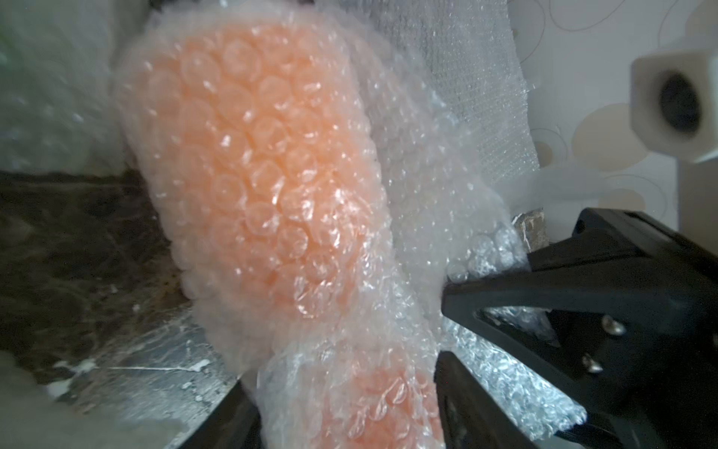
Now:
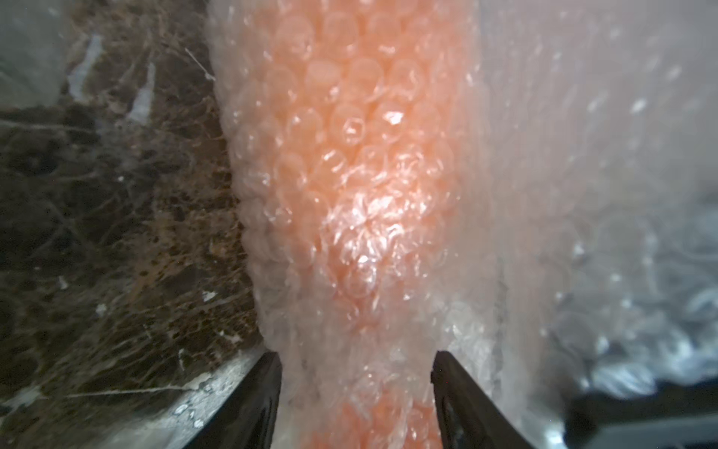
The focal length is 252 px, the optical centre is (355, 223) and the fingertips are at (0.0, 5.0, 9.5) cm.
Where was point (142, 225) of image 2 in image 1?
[166, 249]
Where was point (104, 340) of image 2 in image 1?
[137, 330]
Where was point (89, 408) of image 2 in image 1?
[124, 378]
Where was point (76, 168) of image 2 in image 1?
[127, 211]
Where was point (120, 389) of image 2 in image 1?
[145, 366]
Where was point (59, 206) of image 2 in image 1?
[114, 237]
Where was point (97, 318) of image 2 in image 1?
[133, 314]
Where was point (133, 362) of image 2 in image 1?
[155, 347]
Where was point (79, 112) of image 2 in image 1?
[131, 175]
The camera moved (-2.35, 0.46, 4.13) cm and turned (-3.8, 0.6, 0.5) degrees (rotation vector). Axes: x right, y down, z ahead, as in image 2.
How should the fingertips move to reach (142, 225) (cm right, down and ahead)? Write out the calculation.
Match in image 1: (166, 249)
Lens distortion: small
Corrected for the turn = (166, 249) rotated by (3.8, -0.6, -0.5) degrees = (163, 234)
Disparity in x = 163 - 142 = 21 px
Pixels from centre = 163 - 355 = -192 px
Depth = (focal length * move right - pixels from centre * move ahead) / disparity = (252 * (-2.35) - (-192) * 4.13) / 21 = (-592.2 - (-792.96)) / 21 = 200.76 / 21 = 9.6 cm
Right of the camera = (x - centre x) * depth / focal length = (142 - 355) * 9.6 / 252 = -8.1 cm
Down from the camera = (y - centre y) * depth / focal length = (225 - 223) * 9.6 / 252 = 0.1 cm
Offset = (right, down, depth) - fingertips = (-8.1, 0.1, 9.6) - (0.0, 5.0, 9.5) = (-8.1, -4.9, 0.1) cm
Would closing now pinch that exact spot? no
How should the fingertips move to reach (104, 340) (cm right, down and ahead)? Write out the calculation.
Match in image 1: (137, 330)
Lens distortion: small
Corrected for the turn = (137, 330) rotated by (3.8, -0.6, -0.5) degrees = (139, 314)
Disparity in x = 139 - 104 = 35 px
Pixels from centre = 139 - 355 = -216 px
Depth = (focal length * move right - pixels from centre * move ahead) / disparity = (252 * (-2.35) - (-216) * 4.13) / 35 = (-592.2 - (-892.08)) / 35 = 299.88 / 35 = 8.6 cm
Right of the camera ~ -8.6 cm
Down from the camera ~ 3.7 cm
Offset = (right, down, depth) - fingertips = (-8.6, 3.7, 8.6) - (0.0, 5.0, 9.5) = (-8.6, -1.3, -0.9) cm
Would closing now pinch that exact spot? no
